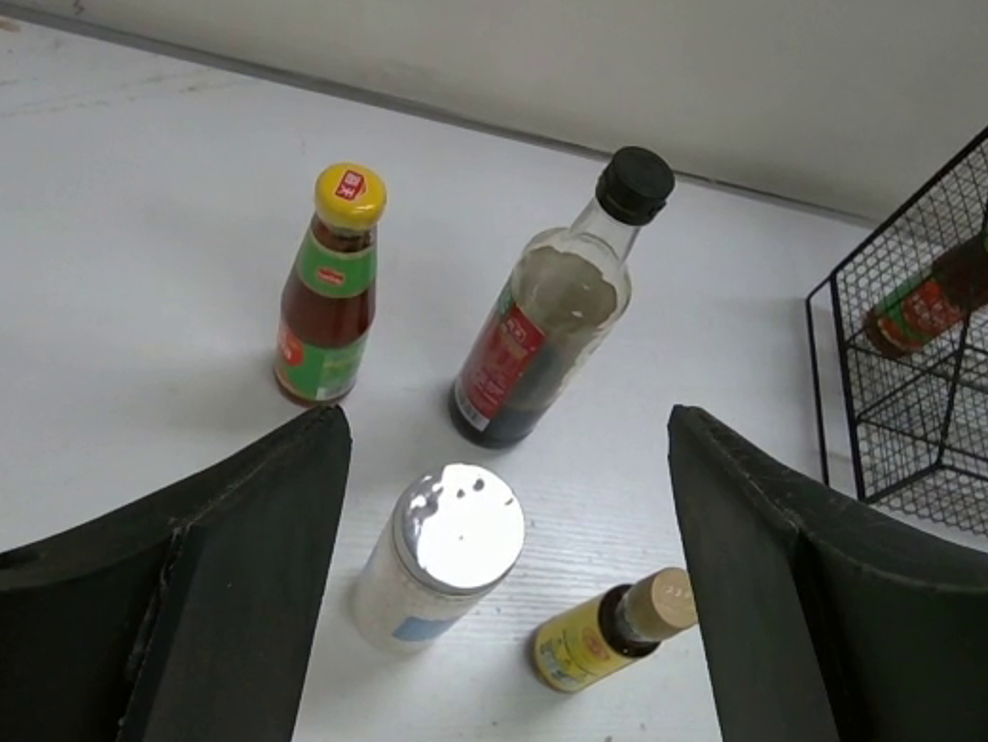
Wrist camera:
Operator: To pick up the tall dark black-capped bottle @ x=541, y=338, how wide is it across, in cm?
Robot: 6.0 centimeters.
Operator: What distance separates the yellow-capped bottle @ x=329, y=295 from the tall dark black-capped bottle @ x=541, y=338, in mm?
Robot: 112 millimeters.
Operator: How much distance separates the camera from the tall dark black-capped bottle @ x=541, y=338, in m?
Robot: 0.396 meters.
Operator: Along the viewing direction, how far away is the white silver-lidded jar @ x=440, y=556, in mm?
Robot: 307 millimeters.
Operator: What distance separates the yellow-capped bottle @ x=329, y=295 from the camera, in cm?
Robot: 37.9 centimeters.
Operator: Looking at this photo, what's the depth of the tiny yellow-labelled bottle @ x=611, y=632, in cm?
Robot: 35.8 centimeters.
